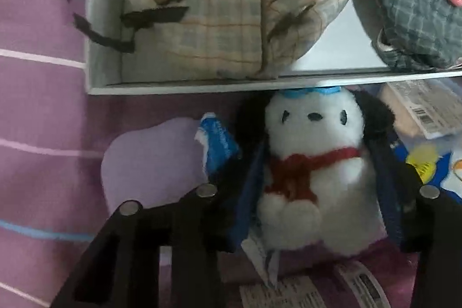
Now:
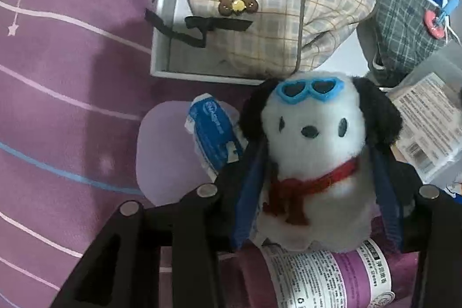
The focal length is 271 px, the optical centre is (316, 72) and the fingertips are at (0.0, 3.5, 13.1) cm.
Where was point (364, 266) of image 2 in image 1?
out of view
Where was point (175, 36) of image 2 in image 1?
[105, 42]
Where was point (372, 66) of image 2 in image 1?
[377, 47]
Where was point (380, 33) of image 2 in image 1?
[382, 3]
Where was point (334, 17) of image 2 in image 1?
out of view
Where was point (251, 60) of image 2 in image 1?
[195, 60]
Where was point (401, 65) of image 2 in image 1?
[414, 44]
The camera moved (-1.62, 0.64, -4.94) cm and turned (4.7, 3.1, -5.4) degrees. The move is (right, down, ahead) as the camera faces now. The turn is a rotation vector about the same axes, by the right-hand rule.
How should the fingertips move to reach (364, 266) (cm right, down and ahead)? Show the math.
Match in image 1: out of view, so can't triangulate
Depth by eye ~ 11.3 cm
Right of the camera ~ 2.5 cm
Down from the camera ~ 10.1 cm
Offset = (right, down, depth) - fingertips = (2.5, 10.1, 11.3) - (0.0, 3.5, 13.1) = (2.5, 6.6, -1.8) cm
Would closing now pinch that exact spot? no
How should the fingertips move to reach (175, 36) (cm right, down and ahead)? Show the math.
Match in image 1: (105, 42)
Lens distortion: too large to triangulate
Depth by eye ~ 14.2 cm
Right of the camera ~ -8.2 cm
Down from the camera ~ -2.1 cm
Offset = (right, down, depth) - fingertips = (-8.2, -2.1, 14.2) - (0.0, 3.5, 13.1) = (-8.2, -5.6, 1.1) cm
Would closing now pinch that exact spot? no
